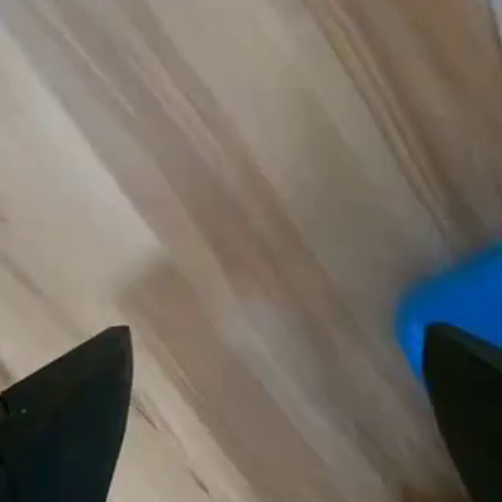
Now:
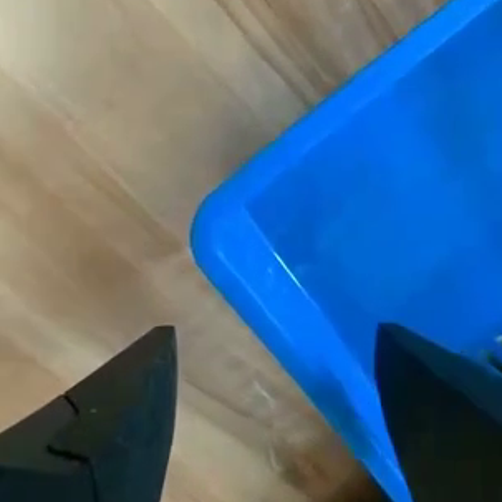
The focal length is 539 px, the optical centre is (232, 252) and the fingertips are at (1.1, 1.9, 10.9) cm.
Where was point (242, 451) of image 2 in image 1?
[380, 484]
